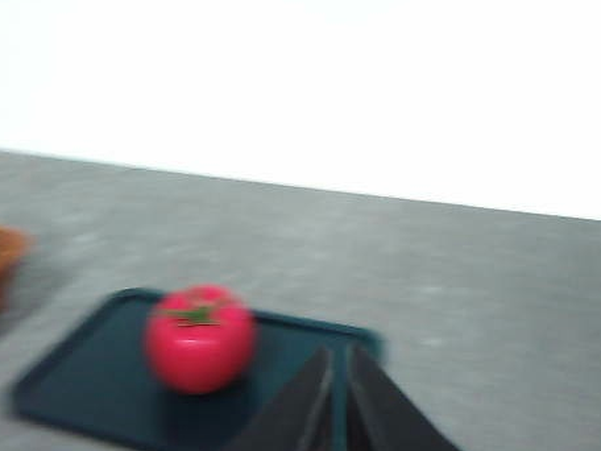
From the lens, the tray located at x=90, y=390 is about 46 centimeters away.
The real-world distance between the tomato located at x=199, y=338 and the tray located at x=90, y=390 is approximately 11 centimeters.
